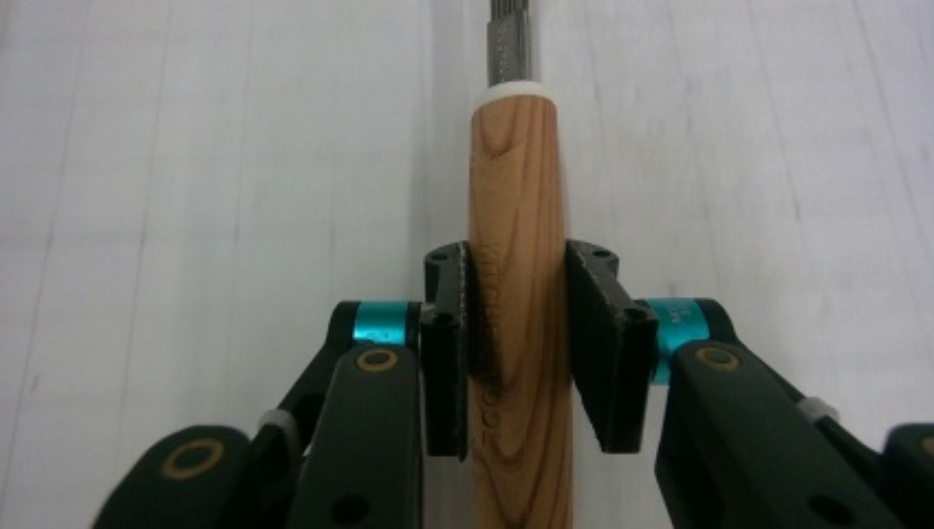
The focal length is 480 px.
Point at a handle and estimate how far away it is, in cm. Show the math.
Location: (520, 375)
Edge pixels: (479, 306), (565, 303)
Size in the image = √((565 - 479)² + (306 - 303)²) = 86 px
Actual size ≈ 1.5 cm
Depth = focal length × actual size / size in the image = 480 × 1.5 / 86 = 8.4 cm
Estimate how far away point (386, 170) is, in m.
0.12
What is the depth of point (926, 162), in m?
0.12
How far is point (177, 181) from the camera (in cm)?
12.3
